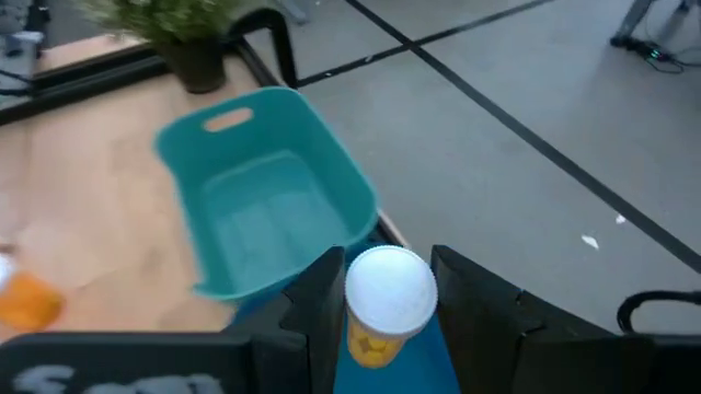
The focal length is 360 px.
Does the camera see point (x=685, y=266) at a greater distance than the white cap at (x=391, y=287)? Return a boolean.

True

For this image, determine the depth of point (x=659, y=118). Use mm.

1622 mm.

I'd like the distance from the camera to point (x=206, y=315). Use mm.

297 mm.

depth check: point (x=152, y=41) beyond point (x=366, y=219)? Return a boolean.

True

